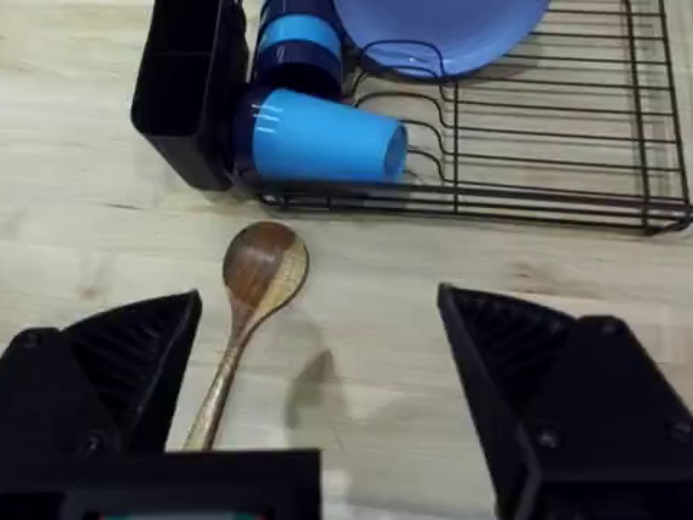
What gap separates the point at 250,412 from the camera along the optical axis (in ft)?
1.391

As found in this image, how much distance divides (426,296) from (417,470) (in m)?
0.136

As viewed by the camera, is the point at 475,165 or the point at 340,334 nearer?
the point at 340,334

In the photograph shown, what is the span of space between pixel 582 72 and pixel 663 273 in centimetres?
20.1

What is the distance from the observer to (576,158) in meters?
0.487

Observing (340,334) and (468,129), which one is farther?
(468,129)

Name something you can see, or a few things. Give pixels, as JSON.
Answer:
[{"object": "black wire rack", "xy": [566, 159]}]

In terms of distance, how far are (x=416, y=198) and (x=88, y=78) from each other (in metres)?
0.351

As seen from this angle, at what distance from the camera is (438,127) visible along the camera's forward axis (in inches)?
19.51

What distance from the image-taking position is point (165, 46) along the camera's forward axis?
1.304 feet

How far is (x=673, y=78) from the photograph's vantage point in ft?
1.671

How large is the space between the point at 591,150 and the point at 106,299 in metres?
0.452

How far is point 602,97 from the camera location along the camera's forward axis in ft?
1.655

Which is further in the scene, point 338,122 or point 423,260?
point 423,260

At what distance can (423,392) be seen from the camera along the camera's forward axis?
42.8 cm

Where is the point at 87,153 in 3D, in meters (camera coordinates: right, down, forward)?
(-0.250, -0.103, 0.493)

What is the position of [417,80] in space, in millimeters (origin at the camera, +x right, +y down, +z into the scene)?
(68, -172, 508)

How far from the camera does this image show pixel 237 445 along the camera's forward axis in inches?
16.45
